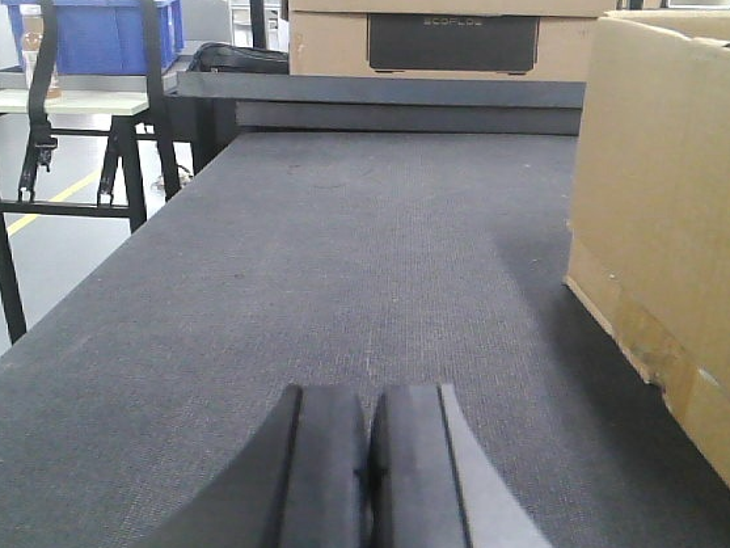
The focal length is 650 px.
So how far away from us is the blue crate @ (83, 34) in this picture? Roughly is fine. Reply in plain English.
Roughly 151 cm.
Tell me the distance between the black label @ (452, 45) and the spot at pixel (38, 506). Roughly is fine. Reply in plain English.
Straight line: 89 cm.
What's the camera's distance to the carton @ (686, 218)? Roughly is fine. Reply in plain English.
I'd say 33 cm.
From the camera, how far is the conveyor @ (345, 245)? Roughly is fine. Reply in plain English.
Roughly 59 cm.
